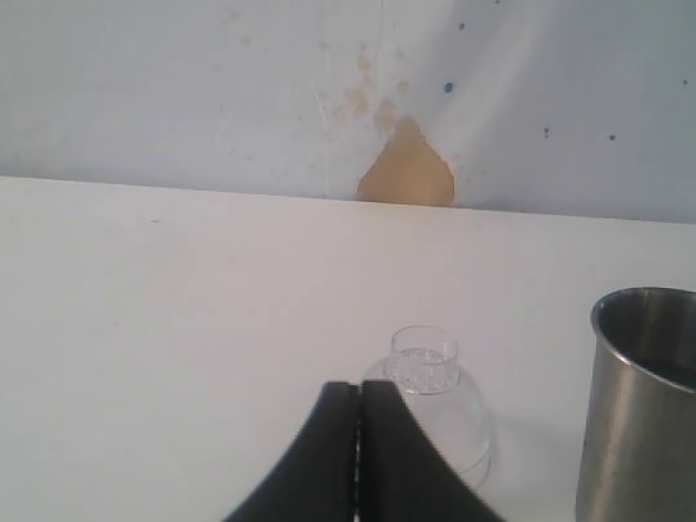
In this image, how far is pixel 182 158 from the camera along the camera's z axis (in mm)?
726

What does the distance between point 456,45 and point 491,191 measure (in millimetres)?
171

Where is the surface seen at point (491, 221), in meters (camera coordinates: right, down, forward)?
(0.162, -0.044, 0.709)

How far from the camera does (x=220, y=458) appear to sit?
37.1 cm

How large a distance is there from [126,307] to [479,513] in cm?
47.8

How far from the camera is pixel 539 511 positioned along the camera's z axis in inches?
13.70

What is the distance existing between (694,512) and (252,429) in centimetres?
23.9

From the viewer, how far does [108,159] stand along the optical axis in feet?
2.402

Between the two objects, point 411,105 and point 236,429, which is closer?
point 236,429

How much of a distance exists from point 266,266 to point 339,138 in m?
0.198

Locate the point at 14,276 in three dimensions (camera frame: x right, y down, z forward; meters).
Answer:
(-0.285, 0.014, 0.545)

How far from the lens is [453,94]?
675 mm

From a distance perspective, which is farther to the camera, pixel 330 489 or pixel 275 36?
pixel 275 36

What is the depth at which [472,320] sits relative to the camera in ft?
1.705

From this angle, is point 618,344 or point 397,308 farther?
point 397,308

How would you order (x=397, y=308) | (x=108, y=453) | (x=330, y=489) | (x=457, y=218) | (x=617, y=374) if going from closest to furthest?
(x=330, y=489)
(x=617, y=374)
(x=108, y=453)
(x=397, y=308)
(x=457, y=218)

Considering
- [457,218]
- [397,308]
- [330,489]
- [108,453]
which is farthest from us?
[457,218]

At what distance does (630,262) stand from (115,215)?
0.531 metres

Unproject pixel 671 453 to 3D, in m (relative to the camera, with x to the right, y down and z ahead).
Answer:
(0.135, 0.080, 0.268)

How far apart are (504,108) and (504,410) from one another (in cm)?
37.5

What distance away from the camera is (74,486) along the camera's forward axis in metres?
0.348

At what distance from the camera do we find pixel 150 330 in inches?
19.02

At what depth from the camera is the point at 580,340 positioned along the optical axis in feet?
1.641
